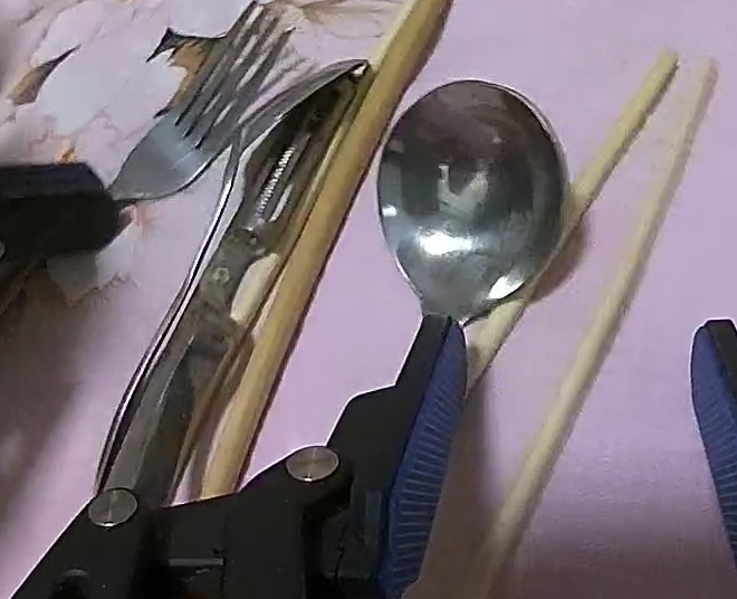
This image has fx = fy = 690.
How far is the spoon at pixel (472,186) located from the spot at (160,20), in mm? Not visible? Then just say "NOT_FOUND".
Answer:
Looks like 145 millimetres.
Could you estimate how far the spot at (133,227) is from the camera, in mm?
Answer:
The camera is 180 millimetres from the spot at (133,227).
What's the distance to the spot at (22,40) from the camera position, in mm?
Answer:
Close to 240 millimetres.
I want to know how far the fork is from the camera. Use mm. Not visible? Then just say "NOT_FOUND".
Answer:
About 189 millimetres from the camera.
